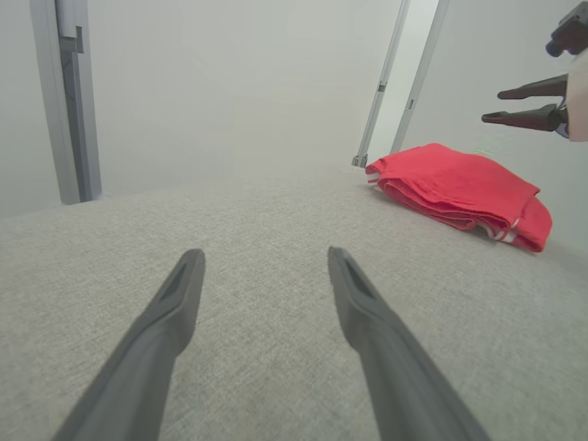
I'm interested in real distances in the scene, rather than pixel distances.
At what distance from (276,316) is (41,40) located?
48.8 cm

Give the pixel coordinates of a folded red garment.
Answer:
[455, 184]

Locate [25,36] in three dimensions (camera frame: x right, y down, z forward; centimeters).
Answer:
(-35.2, -24.2, 36.6)

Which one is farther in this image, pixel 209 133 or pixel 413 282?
pixel 209 133

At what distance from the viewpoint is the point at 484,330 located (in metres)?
0.228

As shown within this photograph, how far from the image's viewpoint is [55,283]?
0.179 meters

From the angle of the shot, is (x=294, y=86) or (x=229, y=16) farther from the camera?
(x=294, y=86)

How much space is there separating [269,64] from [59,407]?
72.8cm

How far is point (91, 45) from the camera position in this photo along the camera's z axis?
438 millimetres

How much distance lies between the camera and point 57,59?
0.409m

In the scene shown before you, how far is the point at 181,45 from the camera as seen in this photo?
538mm

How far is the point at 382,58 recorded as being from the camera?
1021 millimetres

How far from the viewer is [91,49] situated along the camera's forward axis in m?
0.441

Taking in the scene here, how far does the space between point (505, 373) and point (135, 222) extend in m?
0.288

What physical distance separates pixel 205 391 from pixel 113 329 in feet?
0.196

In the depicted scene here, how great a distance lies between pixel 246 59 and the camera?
0.651m

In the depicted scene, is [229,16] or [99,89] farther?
[229,16]

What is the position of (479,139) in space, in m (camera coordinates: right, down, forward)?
(0.484, -0.212, 0.844)
